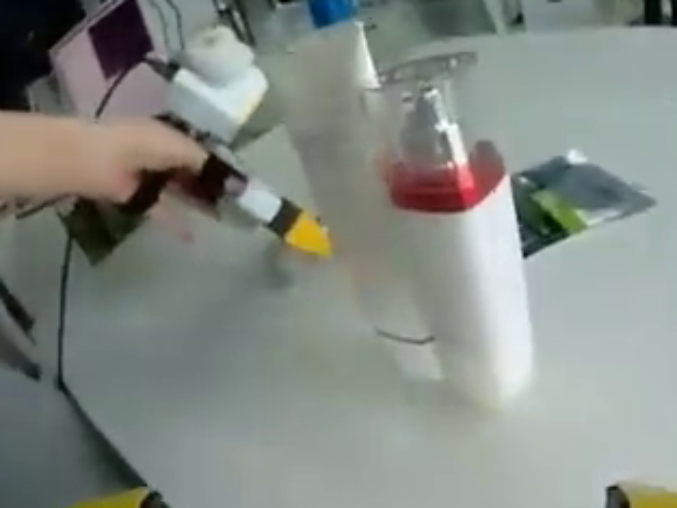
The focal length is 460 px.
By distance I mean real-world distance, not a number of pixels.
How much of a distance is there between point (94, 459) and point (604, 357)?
0.367m

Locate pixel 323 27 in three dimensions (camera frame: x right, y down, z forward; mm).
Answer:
(-138, -1631, 3006)

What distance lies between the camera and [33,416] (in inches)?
14.97

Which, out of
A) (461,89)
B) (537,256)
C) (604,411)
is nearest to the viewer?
(461,89)

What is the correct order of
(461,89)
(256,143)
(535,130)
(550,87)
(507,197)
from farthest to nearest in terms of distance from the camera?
(256,143)
(550,87)
(535,130)
(507,197)
(461,89)

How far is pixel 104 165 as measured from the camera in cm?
28.0

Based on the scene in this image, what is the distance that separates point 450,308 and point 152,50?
2.456ft

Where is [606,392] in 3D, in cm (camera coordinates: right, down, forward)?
(13.5, 6.8, 19.5)

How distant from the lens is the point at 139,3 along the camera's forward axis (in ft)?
2.158

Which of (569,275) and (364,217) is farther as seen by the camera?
(569,275)

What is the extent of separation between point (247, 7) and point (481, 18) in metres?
4.510

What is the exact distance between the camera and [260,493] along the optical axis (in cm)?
22.4

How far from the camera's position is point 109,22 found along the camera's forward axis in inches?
27.71

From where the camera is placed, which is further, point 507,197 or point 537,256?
point 537,256

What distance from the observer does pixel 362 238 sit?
0.207 meters

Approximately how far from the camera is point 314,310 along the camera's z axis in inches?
13.60

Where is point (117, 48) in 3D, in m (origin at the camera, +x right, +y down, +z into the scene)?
(-0.418, -0.390, 0.729)

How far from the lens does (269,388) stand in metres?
0.292

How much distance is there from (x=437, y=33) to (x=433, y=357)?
220.2cm

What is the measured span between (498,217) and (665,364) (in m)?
0.134

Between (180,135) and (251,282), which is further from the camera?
(251,282)

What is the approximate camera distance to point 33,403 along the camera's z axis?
15.86 inches

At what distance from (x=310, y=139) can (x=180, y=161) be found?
0.504 feet
